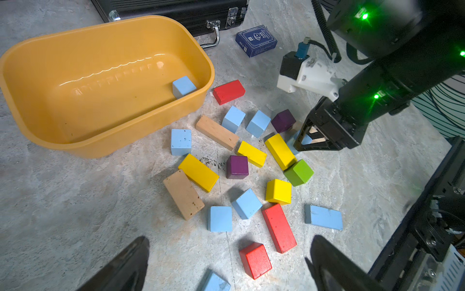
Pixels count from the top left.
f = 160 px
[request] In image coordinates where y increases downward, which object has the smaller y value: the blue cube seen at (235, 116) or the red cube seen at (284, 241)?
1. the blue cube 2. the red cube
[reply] 1. the blue cube
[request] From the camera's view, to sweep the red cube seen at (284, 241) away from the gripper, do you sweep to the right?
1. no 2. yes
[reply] 2. yes
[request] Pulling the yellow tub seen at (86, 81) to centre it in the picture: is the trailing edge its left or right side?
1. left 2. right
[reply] 1. left
